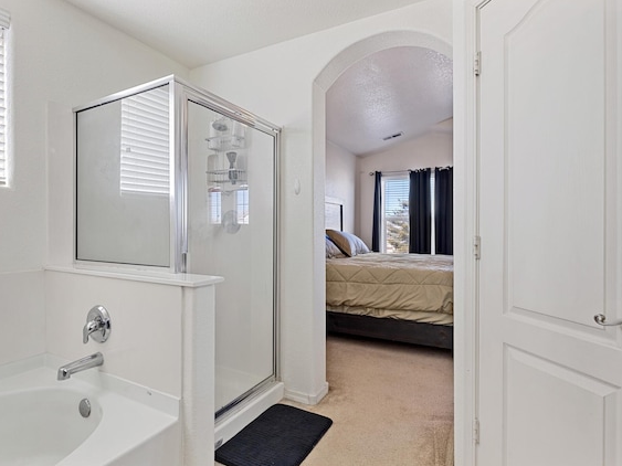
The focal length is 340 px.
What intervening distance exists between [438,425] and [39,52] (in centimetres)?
305

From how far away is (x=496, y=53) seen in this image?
1.29 m

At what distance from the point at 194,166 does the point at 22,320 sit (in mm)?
1198

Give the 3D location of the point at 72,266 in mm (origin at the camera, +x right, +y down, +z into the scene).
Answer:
(-1316, 185, 1856)

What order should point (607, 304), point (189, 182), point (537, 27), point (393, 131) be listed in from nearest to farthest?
point (607, 304)
point (537, 27)
point (189, 182)
point (393, 131)

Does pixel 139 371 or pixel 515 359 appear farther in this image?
pixel 139 371

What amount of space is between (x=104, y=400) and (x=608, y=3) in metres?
2.27

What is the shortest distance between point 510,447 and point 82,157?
2.51 metres

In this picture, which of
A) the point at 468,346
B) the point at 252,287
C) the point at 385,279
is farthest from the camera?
the point at 385,279

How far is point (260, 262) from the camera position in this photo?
2250mm

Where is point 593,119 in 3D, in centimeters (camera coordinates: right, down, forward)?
(83, -33, 98)

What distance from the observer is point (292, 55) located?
231 centimetres

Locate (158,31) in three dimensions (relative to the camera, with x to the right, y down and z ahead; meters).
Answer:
(-0.99, -1.31, 2.19)

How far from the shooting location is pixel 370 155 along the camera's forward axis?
673 cm

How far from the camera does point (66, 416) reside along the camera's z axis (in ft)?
5.03

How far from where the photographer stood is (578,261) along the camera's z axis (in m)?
1.03

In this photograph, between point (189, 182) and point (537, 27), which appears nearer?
point (537, 27)

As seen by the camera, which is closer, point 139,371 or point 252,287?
point 139,371

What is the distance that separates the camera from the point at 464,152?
1.40 m

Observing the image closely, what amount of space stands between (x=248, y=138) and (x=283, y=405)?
1748 mm

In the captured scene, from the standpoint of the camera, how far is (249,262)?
219cm

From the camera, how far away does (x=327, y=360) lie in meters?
3.02

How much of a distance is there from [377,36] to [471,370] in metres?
1.92
